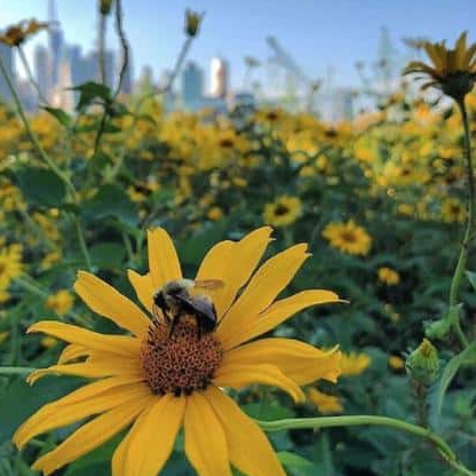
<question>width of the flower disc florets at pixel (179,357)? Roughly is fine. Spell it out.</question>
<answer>Two centimetres.</answer>
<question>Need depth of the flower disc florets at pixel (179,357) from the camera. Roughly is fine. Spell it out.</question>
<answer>Twenty-six centimetres.</answer>
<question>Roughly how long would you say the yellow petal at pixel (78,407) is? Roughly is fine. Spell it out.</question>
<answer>Three centimetres.</answer>
